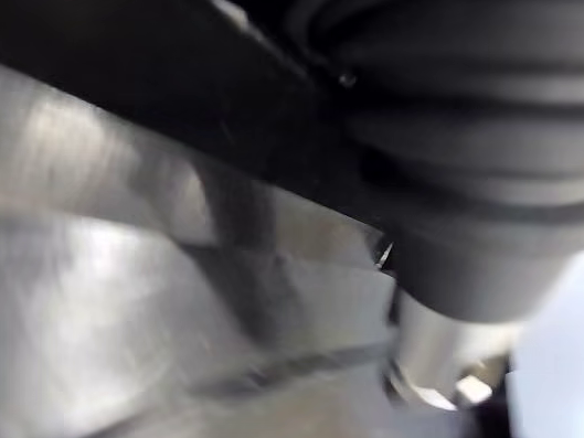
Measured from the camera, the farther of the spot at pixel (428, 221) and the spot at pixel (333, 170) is the spot at pixel (333, 170).
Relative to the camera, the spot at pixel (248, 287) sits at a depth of 8.2 cm.
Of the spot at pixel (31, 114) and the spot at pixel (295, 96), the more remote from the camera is the spot at pixel (295, 96).
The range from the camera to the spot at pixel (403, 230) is 6.5 cm.
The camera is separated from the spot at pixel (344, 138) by 9.6 cm.
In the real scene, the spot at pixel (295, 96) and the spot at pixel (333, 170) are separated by 2.2 cm, point to point.
